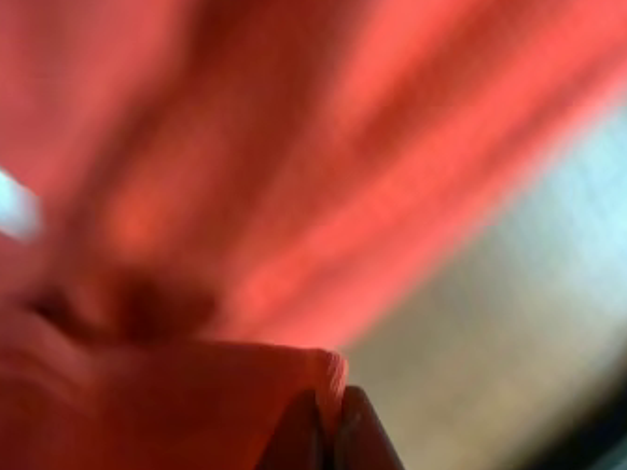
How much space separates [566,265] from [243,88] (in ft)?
0.404

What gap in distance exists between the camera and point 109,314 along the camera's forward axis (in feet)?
0.451

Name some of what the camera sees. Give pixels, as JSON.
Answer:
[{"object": "shirt", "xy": [206, 429]}]

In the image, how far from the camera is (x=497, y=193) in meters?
0.160

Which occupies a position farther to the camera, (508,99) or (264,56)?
(508,99)

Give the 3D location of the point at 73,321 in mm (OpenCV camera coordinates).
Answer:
(-53, 19, 137)

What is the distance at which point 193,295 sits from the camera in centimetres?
14.0

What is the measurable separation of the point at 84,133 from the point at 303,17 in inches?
1.82

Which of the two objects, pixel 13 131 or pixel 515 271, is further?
pixel 515 271

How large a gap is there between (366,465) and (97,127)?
79mm

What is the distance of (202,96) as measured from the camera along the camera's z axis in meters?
0.118

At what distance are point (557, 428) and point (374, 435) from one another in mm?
197

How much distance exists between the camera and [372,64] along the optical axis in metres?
0.122

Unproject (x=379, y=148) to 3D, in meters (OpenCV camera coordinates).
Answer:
(0.015, -0.020, 0.136)

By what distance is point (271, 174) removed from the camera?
0.129 meters

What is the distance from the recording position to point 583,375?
0.752 ft

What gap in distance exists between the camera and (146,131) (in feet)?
0.389

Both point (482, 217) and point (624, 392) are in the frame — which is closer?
point (482, 217)
